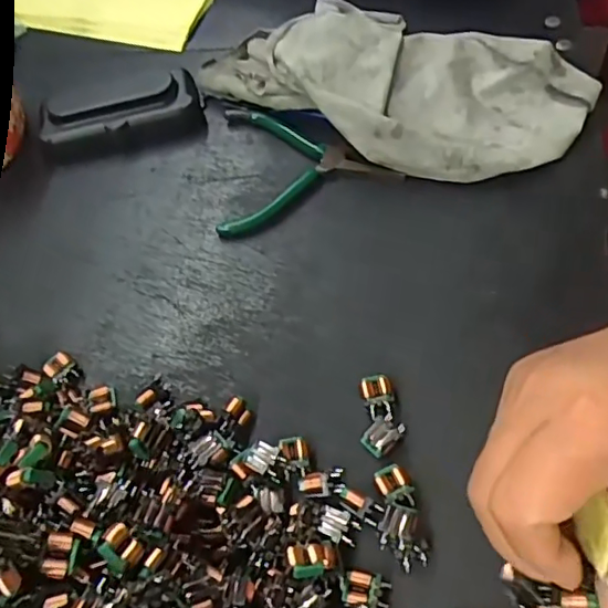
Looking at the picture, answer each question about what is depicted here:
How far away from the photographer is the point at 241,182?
0.39 m

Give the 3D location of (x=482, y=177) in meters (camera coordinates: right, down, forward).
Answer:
(0.103, -0.073, 0.365)

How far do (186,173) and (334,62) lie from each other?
11.4 cm

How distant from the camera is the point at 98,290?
1.192 ft

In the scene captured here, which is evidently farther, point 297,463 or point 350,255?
point 350,255

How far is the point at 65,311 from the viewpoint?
1.191 ft

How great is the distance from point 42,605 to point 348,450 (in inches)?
5.68

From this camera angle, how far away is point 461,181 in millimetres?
369

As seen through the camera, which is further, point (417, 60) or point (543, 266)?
point (417, 60)

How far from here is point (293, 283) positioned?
0.35 metres

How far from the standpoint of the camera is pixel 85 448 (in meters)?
0.27

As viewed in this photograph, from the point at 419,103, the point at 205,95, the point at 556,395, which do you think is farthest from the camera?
the point at 205,95

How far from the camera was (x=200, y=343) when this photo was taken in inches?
13.45

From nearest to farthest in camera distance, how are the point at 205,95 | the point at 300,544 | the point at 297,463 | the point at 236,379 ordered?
the point at 300,544
the point at 297,463
the point at 236,379
the point at 205,95

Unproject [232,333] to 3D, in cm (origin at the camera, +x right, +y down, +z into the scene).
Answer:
(-3.9, 1.6, 34.2)

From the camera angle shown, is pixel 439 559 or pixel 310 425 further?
pixel 310 425

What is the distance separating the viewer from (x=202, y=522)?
275mm

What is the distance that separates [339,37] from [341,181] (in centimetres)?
8.3

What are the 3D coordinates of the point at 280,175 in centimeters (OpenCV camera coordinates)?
(-1.5, -8.0, 38.9)

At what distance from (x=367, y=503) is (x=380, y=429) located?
0.04 m

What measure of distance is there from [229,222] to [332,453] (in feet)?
0.49

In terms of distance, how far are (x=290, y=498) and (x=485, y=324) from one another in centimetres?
13.4

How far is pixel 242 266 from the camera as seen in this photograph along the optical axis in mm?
362
